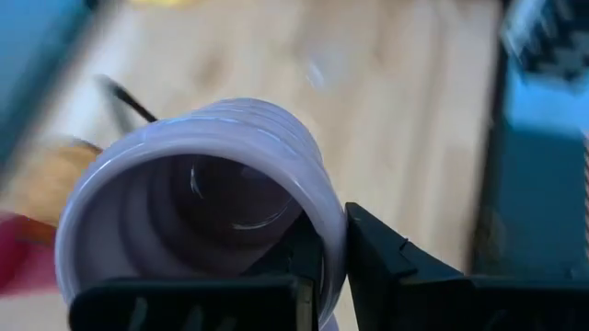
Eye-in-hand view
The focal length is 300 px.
Operator: Pixel (25, 170) is it farther from camera than pixel (199, 209)?
Robot: Yes.
Operator: If I'm looking through this camera, how far away is pixel (168, 213) (cm)? Round it. Tell me briefly.
Robot: Estimated at 13 cm.
Operator: how far away is pixel (168, 213) from pixel (25, 170)
[cm] Round it. Tell me briefly.
Robot: 53 cm or so.
Operator: In this picture, how far from the camera is pixel (220, 296) (cm)? Round it. Tell me briefly.
Robot: Roughly 3 cm from the viewpoint.
